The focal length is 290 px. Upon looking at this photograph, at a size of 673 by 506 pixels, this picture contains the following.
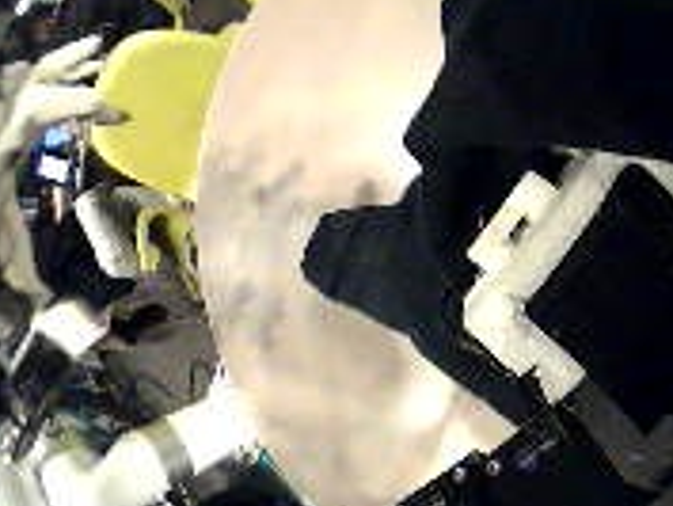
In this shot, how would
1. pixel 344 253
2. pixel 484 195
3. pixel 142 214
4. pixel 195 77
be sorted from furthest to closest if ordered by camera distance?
pixel 142 214 → pixel 195 77 → pixel 344 253 → pixel 484 195

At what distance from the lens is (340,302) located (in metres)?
0.185

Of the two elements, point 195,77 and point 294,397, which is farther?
point 195,77

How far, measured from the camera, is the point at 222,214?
31.7cm

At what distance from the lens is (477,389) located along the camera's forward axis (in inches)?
5.95

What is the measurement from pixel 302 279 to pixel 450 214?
145 millimetres

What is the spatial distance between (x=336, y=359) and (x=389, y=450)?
0.307 feet

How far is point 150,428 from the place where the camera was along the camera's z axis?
0.312 meters

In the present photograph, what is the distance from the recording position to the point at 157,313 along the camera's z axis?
4.705 ft

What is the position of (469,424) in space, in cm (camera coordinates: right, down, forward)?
(9.5, 12.3, 17.0)

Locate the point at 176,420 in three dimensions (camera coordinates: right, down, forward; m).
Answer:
(-0.233, 0.227, 0.337)

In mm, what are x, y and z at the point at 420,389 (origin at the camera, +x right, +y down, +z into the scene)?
(61, 102, 192)

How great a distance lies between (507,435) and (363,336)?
13.3 centimetres

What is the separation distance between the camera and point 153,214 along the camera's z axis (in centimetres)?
129.4

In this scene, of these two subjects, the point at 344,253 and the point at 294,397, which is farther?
the point at 294,397

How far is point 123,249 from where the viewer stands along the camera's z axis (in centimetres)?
114.9

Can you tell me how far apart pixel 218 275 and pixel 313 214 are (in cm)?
15.6

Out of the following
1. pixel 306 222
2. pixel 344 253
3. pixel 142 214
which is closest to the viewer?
pixel 344 253

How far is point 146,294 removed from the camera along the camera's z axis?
3.945 ft

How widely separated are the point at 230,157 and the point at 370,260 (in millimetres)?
225

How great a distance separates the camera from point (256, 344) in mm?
293

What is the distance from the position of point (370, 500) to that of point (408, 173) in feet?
0.991
